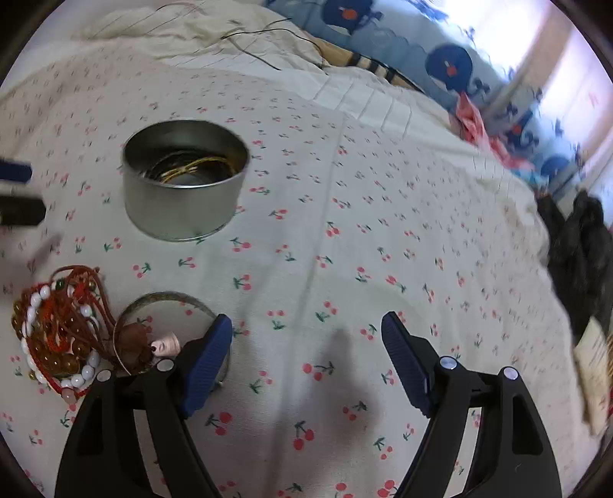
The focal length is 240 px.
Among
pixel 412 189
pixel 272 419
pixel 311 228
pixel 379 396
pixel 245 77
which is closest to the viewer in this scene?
pixel 272 419

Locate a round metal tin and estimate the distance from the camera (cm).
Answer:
(183, 180), 17.0 cm

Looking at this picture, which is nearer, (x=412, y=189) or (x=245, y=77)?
(x=412, y=189)

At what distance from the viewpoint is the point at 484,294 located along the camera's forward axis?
0.21 metres

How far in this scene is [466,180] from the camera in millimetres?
410

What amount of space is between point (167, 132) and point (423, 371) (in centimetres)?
23.3

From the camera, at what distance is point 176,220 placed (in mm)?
135

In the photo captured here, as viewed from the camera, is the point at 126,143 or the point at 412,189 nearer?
the point at 126,143

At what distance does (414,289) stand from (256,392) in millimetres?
142

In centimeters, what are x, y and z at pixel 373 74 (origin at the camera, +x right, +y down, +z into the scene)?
(24.1, -66.6, 64.5)

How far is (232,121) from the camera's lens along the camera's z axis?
26.4 centimetres

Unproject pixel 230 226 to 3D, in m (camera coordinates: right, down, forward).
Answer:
(-0.058, -0.023, 0.170)

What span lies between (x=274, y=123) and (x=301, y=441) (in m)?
0.34

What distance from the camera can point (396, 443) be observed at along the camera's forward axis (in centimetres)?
10.5

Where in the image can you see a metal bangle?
[168, 302]

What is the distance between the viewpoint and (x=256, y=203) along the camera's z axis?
19.2cm

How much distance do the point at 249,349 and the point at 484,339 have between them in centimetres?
21.7

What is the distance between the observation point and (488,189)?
1.544 feet

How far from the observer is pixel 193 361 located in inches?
2.83
